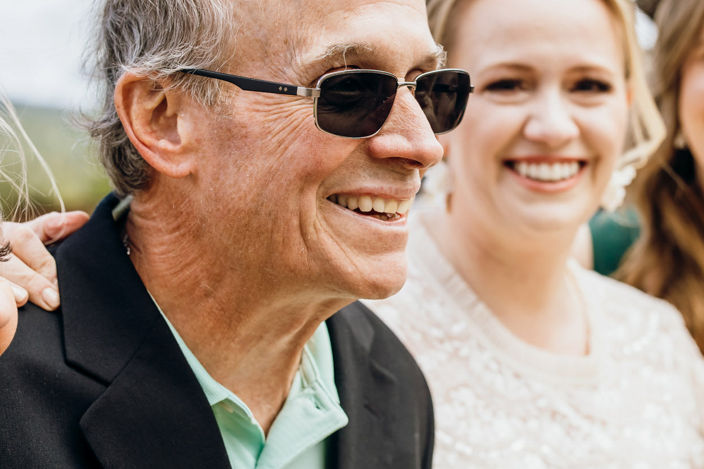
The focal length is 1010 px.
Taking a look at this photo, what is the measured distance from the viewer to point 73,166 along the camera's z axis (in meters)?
8.00

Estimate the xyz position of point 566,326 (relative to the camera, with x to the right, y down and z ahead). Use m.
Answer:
(0.58, 0.25, 2.70)

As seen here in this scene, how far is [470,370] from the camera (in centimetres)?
253

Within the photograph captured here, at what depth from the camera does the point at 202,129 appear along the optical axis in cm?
181

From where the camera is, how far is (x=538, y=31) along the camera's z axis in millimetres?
2425

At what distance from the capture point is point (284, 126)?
1754 mm

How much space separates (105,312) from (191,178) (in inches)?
11.1

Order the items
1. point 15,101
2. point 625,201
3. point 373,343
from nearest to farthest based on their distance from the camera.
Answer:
1. point 15,101
2. point 373,343
3. point 625,201

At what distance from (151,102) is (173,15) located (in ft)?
0.53

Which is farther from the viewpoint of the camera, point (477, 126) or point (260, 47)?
point (477, 126)

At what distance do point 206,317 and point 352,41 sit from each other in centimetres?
57

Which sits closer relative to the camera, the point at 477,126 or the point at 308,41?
the point at 308,41

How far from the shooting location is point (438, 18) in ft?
8.67

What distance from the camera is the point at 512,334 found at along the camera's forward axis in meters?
2.59

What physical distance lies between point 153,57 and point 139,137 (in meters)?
0.15

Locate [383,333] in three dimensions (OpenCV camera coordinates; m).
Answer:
(0.07, 0.22, 2.31)

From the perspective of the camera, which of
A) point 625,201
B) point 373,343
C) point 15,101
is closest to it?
point 15,101

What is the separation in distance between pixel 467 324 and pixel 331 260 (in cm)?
92

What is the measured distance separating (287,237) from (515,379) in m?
0.99

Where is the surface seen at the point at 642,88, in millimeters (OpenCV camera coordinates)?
(804, -405, 2740)

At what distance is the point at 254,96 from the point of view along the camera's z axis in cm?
176

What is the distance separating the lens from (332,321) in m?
2.18

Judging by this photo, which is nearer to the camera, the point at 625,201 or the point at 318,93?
the point at 318,93
